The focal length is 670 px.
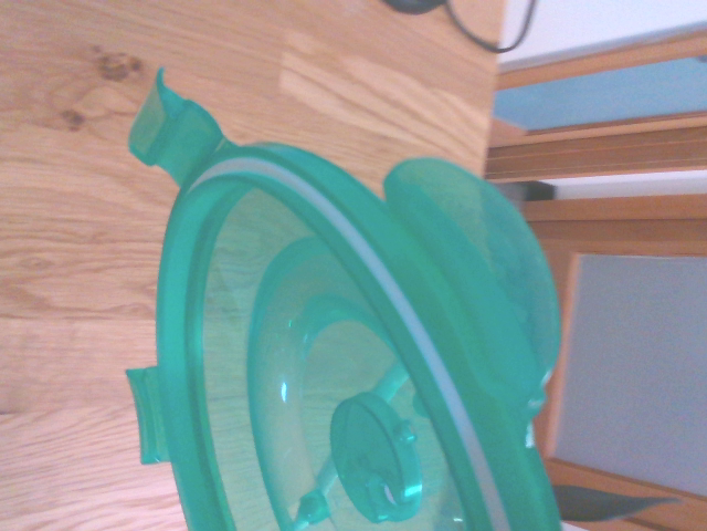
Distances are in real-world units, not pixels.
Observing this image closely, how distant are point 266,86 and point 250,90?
0.016 meters

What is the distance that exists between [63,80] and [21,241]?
0.309 feet

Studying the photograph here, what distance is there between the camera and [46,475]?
39.7 centimetres

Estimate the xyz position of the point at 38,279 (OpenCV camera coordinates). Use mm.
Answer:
(-180, 12, 384)

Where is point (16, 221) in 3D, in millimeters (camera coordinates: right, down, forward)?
(-188, -21, 374)

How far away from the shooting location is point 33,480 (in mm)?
391

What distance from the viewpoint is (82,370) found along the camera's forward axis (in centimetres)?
40.7

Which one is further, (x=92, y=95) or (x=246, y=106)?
(x=246, y=106)

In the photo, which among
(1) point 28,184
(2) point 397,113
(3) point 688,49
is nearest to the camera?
(1) point 28,184

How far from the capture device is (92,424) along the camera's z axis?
16.30 inches

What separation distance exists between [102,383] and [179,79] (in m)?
0.199

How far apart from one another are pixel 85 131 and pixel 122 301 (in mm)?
105

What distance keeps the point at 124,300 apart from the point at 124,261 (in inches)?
0.96

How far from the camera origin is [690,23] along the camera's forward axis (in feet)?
2.963

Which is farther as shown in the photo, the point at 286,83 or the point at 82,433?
the point at 286,83

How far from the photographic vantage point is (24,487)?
15.28 inches

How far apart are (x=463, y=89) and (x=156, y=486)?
45.1 cm

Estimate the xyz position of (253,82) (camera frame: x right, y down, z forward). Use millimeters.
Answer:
(-73, -126, 481)

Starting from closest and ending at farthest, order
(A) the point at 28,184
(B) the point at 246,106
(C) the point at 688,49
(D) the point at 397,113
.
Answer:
1. (A) the point at 28,184
2. (B) the point at 246,106
3. (D) the point at 397,113
4. (C) the point at 688,49

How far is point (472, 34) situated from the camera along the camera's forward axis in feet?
2.166

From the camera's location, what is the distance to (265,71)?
1.601ft

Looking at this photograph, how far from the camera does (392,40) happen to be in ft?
1.911
